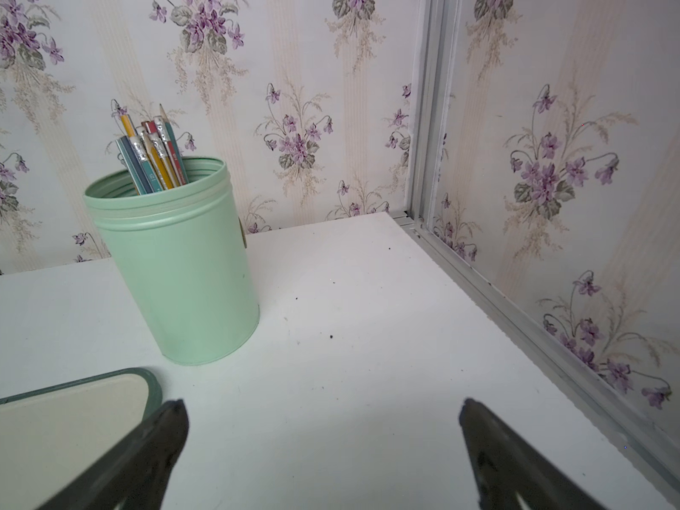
The camera is separated from point (319, 145) by 19.1 inches.
From the camera's viewpoint, the farther of point (468, 327) and the cup seen at (175, 264) is point (468, 327).
The pencils seen at (153, 154) lie at roughly 8.6 inches from the camera.
Looking through the camera, point (80, 178) is about 15.9 inches away.
By my estimate, point (206, 380) is 9.6 inches from the camera.
The 3D distance between the cup seen at (175, 264) and point (468, 327) comes to 10.8 inches.
In camera coordinates, point (79, 111) has a depth of 14.5 inches.
Looking through the camera, point (53, 412) is about 8.5 inches away.
